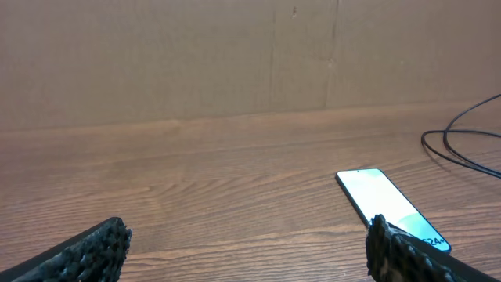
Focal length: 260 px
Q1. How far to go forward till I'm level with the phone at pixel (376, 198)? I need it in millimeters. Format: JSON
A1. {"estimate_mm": 211}

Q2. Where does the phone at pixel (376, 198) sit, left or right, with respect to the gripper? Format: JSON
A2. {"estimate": "right"}

